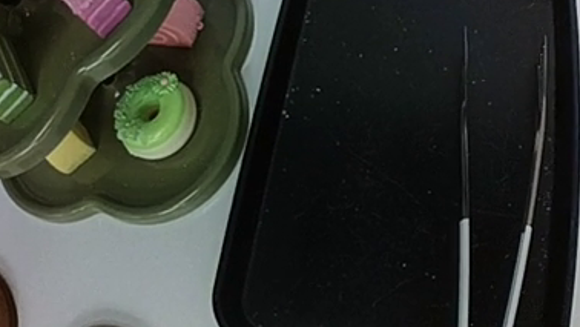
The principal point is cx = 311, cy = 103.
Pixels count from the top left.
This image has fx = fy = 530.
**Give the green doughnut's coordinates in the camera frame, in centimeters, with axes x right, y down, z forward.**
(-12.5, 0.2, 41.5)

